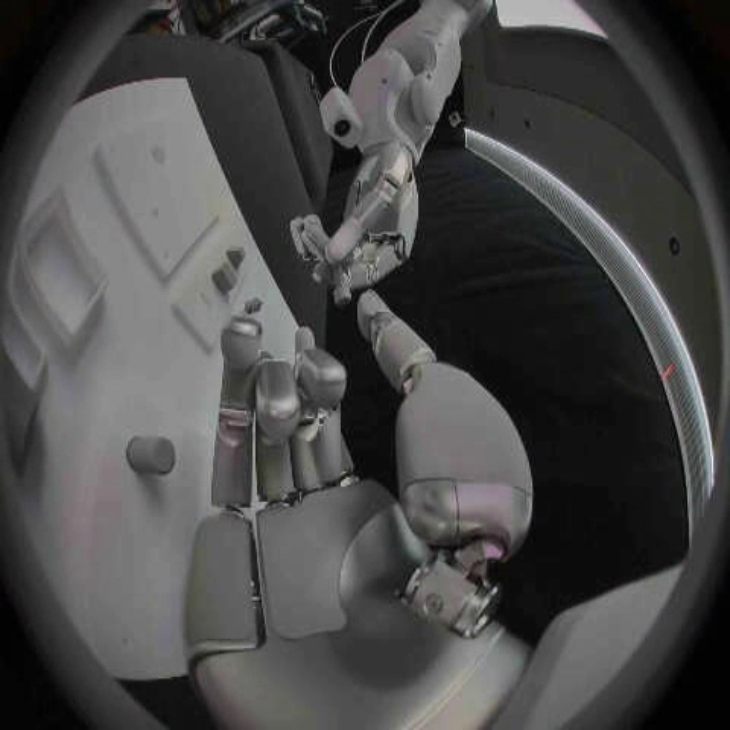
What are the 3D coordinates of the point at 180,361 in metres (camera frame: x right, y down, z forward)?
(-0.150, -0.001, 0.129)

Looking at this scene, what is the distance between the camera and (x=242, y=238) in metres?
0.23

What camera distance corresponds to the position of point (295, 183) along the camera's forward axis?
45.3 centimetres

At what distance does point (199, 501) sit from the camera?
11.2 cm

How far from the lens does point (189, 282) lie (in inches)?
5.48

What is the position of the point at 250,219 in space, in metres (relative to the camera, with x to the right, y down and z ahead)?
(-0.163, -0.171, 0.248)

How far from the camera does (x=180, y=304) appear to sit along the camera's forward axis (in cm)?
12.9

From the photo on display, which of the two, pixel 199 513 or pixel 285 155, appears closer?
pixel 199 513

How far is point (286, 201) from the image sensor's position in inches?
15.27

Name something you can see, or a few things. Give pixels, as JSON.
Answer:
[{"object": "cylinder", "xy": [149, 455]}]

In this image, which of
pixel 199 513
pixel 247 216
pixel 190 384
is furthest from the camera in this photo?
pixel 247 216

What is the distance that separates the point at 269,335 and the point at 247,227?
0.429 feet

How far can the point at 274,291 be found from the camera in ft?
1.00

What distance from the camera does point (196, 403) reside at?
5.53 inches

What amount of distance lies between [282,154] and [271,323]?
378 millimetres

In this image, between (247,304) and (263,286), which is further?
(263,286)

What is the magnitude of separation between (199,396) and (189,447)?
0.134ft

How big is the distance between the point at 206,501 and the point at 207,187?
25.4 centimetres
